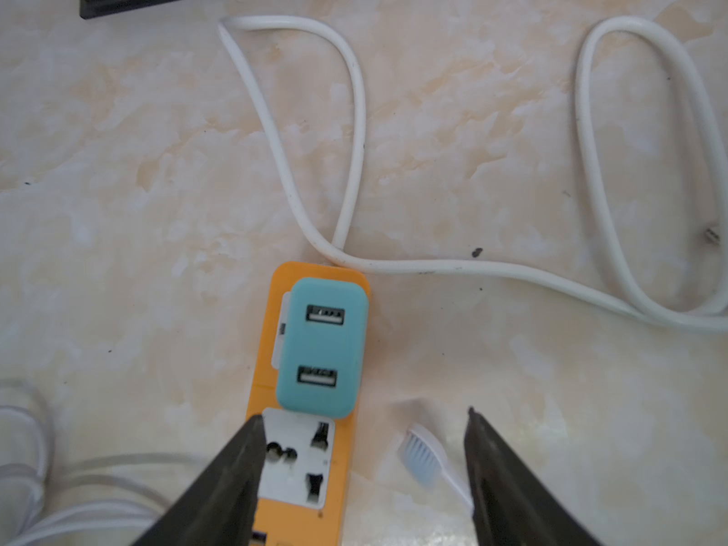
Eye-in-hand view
Query: Give me the depth of pixel [496, 495]. Report lengths in millimetres. A rough figure will do. Leave out the unit.
Result: 77
Query: What depth does the camera see pixel [434, 249] at in millimetres? A rough figure will do. Leave out the unit.
Result: 175
Query: Pixel [457, 213] is how far from the camera in millimetres? A rough figure will do. Leave out the unit.
Result: 177
Query: i need the depth for pixel [75, 71]
Report lengths in millimetres. A rough figure will do. Leave out the unit.
Result: 211
Query: distance from camera to pixel [570, 228] in millimetres? A rough figure will do. Leave out the unit.
Result: 172
Query: Report the depth value at pixel [111, 522]. Report lengths in millimetres. A rough figure will do. Leave out the unit.
Result: 162
